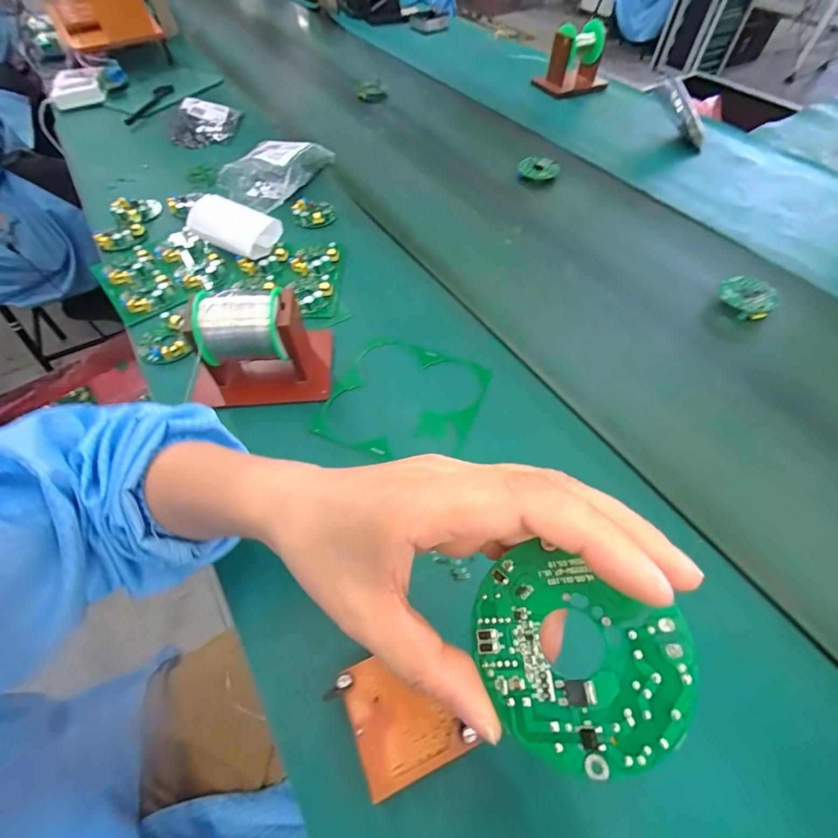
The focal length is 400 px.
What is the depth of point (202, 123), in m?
0.73
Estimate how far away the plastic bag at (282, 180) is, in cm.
63.5
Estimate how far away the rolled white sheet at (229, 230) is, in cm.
54.0
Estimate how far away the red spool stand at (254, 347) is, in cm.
42.0
